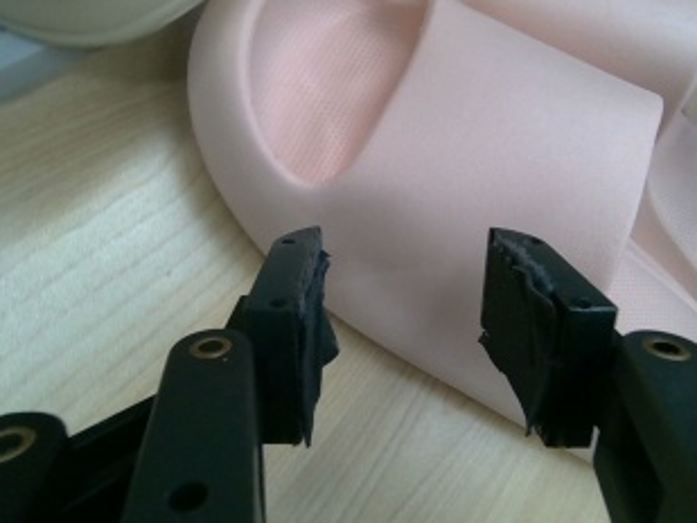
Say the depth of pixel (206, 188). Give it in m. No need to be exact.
Looks like 0.16 m.

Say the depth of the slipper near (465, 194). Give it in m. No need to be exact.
Looks like 0.12 m.

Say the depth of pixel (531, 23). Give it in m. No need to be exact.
Looks like 0.18 m.

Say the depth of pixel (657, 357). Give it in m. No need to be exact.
Looks like 0.07 m.

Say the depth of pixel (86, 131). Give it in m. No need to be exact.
Looks like 0.15 m.

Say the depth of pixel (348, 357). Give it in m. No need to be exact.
Looks like 0.17 m.

